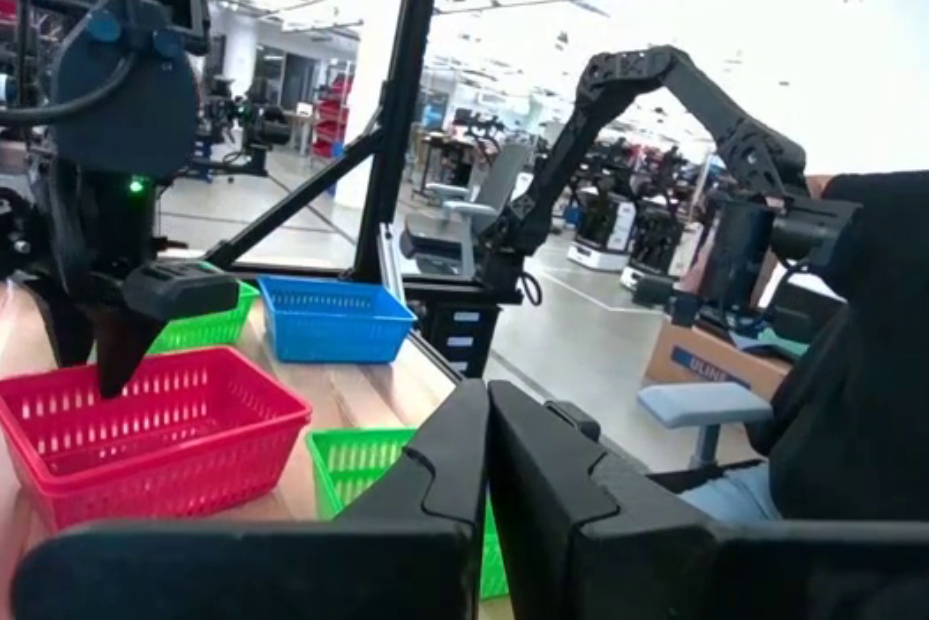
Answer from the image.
how far ahead of the gripper tips is the green basket at x=355, y=454 along its axis
9.0 in from the fingertips.
Camera view: the red basket at x=175, y=451 left or right of the gripper?
Easy: left.
Quick one: in the hand's frame, is the red basket at x=175, y=451 up or down from the tool line, and how far?
That's 4.9 in down, gripper frame.
